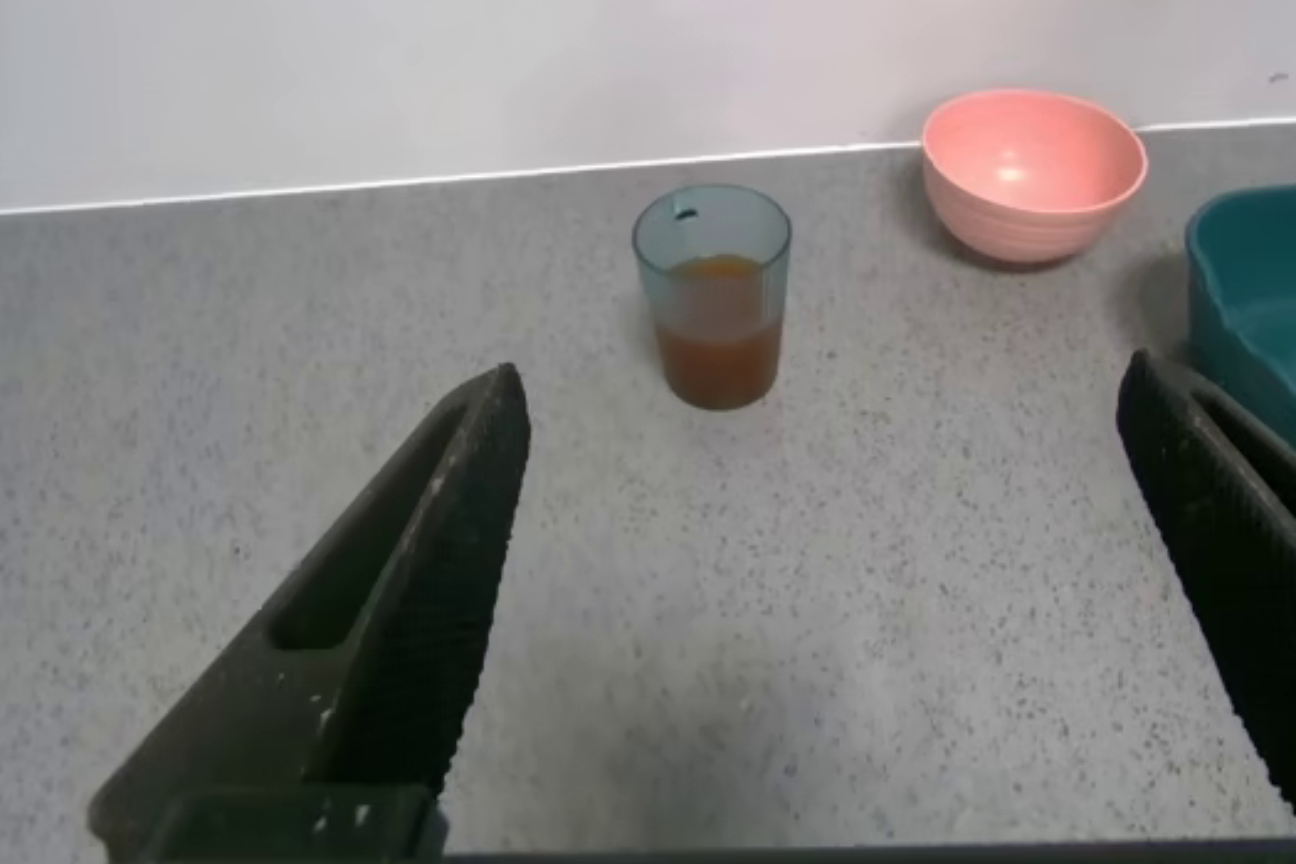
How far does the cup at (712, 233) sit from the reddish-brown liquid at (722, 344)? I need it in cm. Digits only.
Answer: 7.2
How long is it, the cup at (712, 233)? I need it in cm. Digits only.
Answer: 12.7
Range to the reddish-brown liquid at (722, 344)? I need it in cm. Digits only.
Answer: 43.4
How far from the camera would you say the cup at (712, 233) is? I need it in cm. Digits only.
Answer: 46.0
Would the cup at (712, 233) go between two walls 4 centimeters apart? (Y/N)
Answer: N
